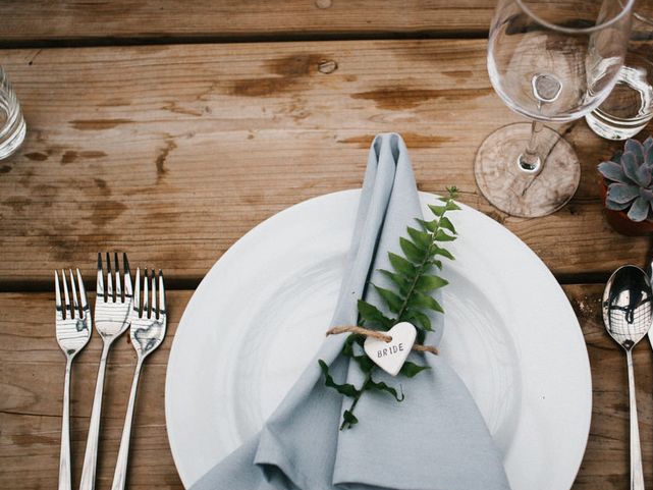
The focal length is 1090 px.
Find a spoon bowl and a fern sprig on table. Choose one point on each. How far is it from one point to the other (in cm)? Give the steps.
Spoon bowl: pixel (628, 306), depth ≈ 71.9 cm
Fern sprig on table: pixel (401, 300), depth ≈ 67.6 cm
Gap in the image plane ≈ 15.0 cm
Depth gap = 71.9 − 67.6 = 4.3 cm
Distance = √(gap in the image plane² + depth gap²) = √(15.0² + 4.3²) = 15.6 cm
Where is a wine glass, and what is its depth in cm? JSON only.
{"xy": [552, 61], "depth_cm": 68.3}
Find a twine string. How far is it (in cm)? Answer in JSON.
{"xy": [377, 335], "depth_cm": 66.2}
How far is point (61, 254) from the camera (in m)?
0.755
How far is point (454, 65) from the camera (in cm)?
82.6
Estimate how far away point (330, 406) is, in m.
0.657
